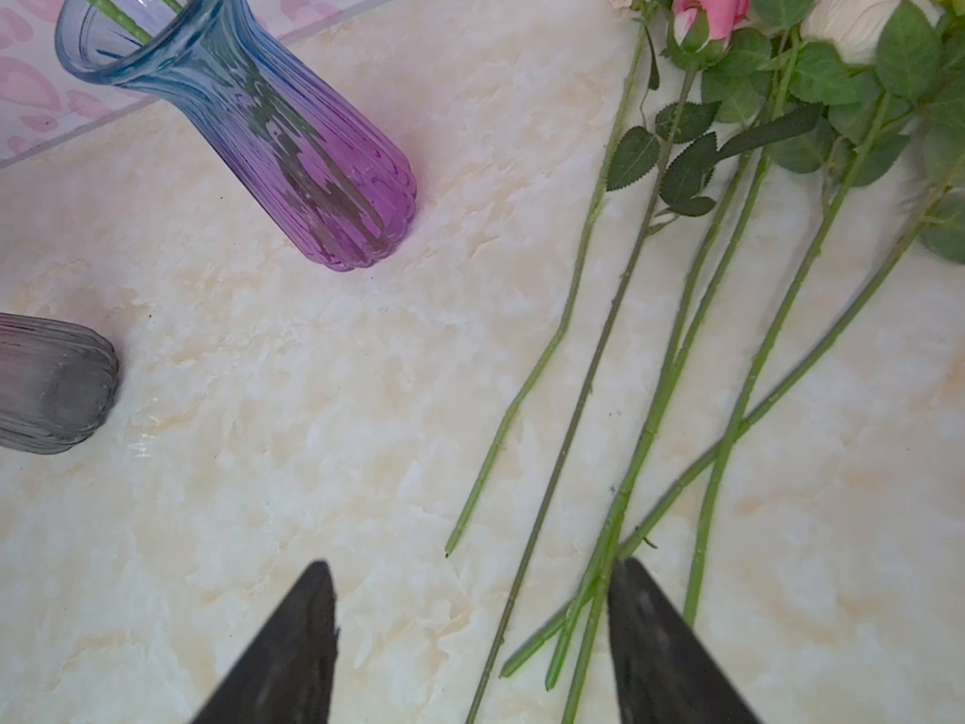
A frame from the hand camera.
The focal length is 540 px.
Ignoring the half of the frame that the vase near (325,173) is in, which half remains to look at, left or right? Answer: right
Scanning the camera image from right to left, does the vase show up earlier than the gripper? Answer: no
